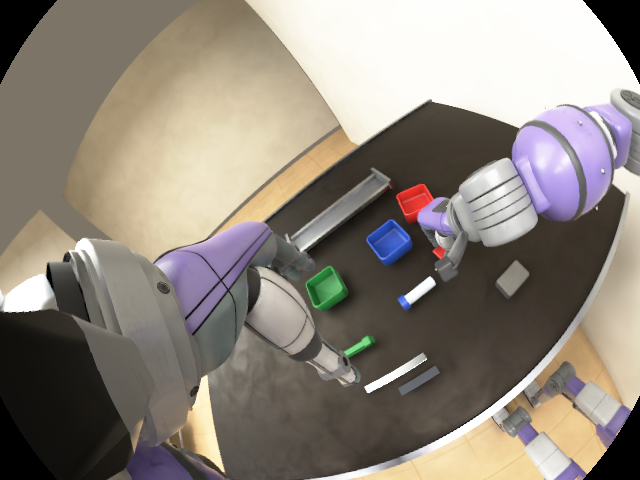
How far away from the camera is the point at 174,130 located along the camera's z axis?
2.335m

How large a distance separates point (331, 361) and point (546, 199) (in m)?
0.227

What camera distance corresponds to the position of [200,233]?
11.476 ft

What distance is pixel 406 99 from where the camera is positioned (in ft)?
3.220

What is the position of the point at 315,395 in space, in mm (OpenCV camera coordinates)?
(-9, 308, 348)

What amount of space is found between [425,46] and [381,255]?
34.84 inches

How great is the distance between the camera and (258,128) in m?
2.810

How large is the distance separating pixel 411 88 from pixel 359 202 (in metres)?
0.858

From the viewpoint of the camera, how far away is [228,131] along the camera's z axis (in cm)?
267.6

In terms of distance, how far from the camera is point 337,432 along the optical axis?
11.01 inches

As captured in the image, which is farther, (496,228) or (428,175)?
(428,175)

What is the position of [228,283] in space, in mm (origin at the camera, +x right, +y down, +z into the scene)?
(-31, 15, 68)

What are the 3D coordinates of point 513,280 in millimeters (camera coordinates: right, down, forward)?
(320, 67, 248)

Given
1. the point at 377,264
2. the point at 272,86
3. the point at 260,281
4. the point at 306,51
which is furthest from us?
the point at 272,86

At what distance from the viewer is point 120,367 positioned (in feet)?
0.041

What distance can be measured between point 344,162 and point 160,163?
3232mm

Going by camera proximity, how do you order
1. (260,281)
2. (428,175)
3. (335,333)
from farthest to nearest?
1. (428,175)
2. (335,333)
3. (260,281)

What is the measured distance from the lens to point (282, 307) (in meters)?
0.088

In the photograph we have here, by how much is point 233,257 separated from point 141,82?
3.686 metres

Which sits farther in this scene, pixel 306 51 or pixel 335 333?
pixel 306 51

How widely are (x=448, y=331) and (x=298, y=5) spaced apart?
188.8 cm

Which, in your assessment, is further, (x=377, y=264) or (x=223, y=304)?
(x=377, y=264)

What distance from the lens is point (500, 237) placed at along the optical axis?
14.0 centimetres
